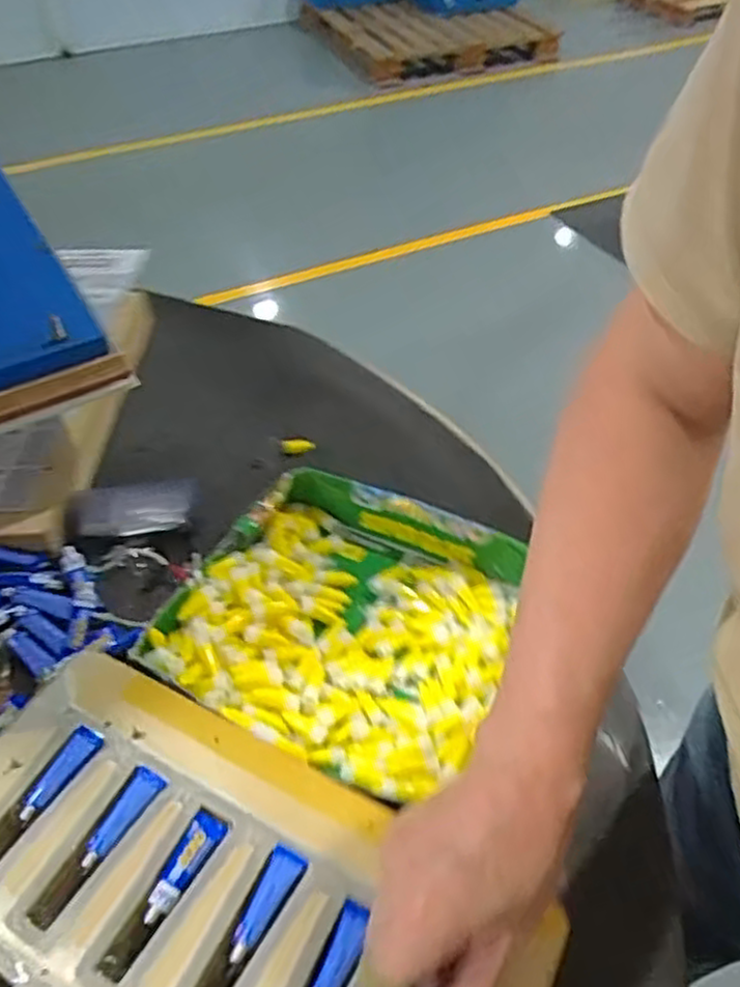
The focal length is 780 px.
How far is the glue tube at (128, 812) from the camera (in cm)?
44.8
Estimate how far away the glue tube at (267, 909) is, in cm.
41.8
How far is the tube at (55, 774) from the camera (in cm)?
46.3
